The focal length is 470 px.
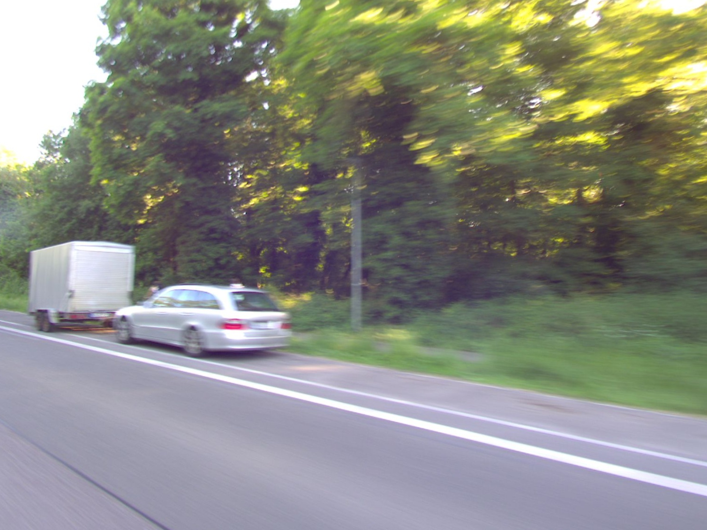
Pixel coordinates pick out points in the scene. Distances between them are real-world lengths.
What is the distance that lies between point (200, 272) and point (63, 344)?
11.7 m

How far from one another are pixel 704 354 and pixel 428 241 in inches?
289

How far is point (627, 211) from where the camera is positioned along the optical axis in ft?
58.6

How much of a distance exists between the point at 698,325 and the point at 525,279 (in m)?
6.23

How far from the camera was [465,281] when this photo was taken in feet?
61.6

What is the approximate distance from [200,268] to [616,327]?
17.4 metres

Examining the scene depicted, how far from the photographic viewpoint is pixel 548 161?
16.5 m

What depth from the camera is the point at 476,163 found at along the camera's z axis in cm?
2105

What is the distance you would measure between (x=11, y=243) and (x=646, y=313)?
44.1 meters

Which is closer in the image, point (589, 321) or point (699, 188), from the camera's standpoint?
point (589, 321)

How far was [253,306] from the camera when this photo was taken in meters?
10.1

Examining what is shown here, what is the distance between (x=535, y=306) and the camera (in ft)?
44.6

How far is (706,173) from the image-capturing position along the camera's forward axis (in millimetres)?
26453

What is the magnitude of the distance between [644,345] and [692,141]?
15027mm

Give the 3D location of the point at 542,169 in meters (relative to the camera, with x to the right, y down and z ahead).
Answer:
(6.93, -3.43, 17.71)

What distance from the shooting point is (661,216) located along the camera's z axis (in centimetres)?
1869

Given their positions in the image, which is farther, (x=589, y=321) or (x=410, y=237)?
(x=410, y=237)

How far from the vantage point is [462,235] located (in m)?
17.3

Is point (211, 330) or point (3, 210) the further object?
point (3, 210)

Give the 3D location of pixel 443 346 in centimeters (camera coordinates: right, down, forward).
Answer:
(230, 204, 1226)

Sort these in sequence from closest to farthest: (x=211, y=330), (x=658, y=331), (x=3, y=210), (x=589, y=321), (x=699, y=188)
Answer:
(x=211, y=330) → (x=658, y=331) → (x=589, y=321) → (x=699, y=188) → (x=3, y=210)

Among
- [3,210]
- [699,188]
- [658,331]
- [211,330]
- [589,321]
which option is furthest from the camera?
[3,210]

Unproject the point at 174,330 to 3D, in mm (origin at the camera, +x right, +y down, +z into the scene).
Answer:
(-3687, 1319, 9435)
